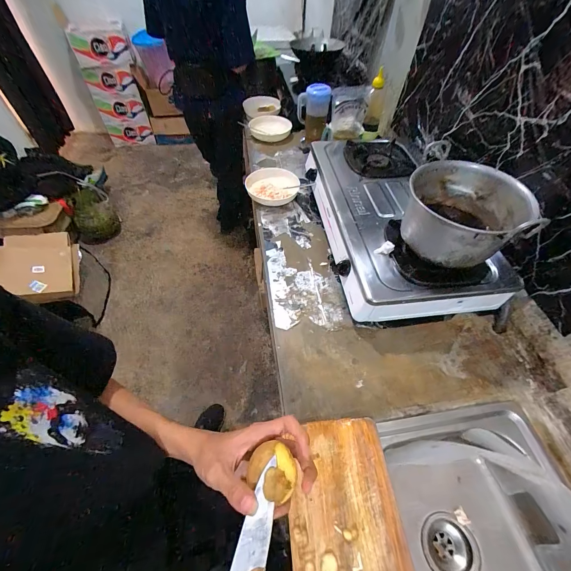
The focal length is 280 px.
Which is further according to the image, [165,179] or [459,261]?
[165,179]

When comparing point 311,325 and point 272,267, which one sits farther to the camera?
point 272,267

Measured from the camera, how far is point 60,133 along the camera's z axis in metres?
2.05

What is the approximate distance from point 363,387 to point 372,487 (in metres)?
0.18

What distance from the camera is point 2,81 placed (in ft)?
5.70

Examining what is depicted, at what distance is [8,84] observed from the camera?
176.4 cm

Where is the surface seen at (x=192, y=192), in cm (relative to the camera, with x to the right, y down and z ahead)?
(-67.7, -68.0, 204.9)

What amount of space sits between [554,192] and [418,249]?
288 millimetres

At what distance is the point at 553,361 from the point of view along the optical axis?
61.4cm

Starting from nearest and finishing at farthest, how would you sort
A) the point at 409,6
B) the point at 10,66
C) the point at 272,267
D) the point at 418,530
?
the point at 418,530 → the point at 272,267 → the point at 409,6 → the point at 10,66

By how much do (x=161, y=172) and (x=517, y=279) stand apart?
225.8 centimetres

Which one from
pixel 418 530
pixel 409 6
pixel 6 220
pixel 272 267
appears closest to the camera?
pixel 418 530

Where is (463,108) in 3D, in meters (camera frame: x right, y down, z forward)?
(0.499, -0.497, 0.789)

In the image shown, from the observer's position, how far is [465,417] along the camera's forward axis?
0.57 metres

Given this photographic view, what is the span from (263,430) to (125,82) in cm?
231.2

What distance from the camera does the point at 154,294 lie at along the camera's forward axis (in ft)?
5.29

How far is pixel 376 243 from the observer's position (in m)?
0.69

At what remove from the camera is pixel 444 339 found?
26.49 inches

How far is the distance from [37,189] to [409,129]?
1.83 m

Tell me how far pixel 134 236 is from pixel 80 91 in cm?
111.6

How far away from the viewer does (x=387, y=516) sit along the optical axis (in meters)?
0.46

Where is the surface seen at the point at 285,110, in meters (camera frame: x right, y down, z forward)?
(0.001, -0.780, 1.250)

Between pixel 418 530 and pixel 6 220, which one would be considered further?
pixel 6 220
